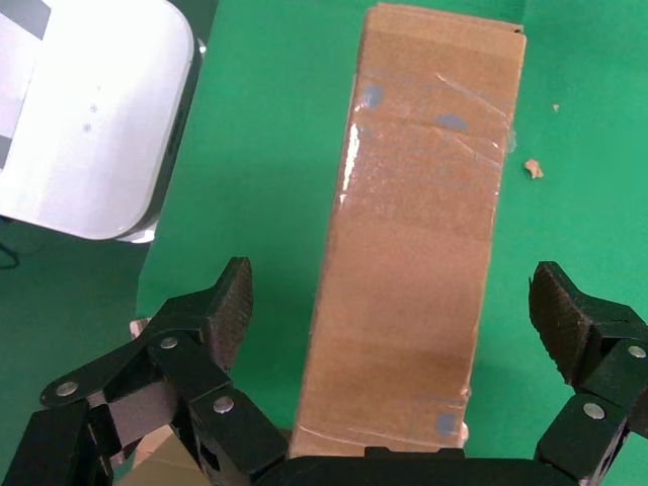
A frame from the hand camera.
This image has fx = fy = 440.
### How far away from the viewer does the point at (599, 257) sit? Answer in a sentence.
The camera sees the point at (599, 257) at a depth of 36 cm.

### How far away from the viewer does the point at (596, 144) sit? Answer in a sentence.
The camera sees the point at (596, 144) at a depth of 37 cm.

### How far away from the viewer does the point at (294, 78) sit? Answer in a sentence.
The camera sees the point at (294, 78) at a depth of 41 cm.

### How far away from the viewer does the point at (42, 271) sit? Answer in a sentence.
The camera sees the point at (42, 271) at a depth of 98 cm.

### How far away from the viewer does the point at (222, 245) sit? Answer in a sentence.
The camera sees the point at (222, 245) at a depth of 41 cm.

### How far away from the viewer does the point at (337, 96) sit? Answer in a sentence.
The camera sees the point at (337, 96) at a depth of 41 cm.

